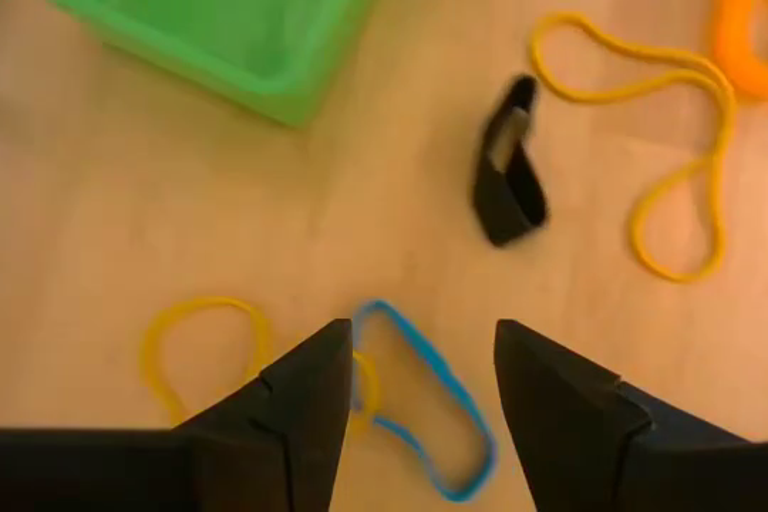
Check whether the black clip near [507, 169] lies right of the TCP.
Yes
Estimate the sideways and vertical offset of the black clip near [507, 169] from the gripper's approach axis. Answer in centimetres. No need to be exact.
3 right and 3 up
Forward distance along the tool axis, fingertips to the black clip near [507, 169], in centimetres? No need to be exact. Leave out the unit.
7
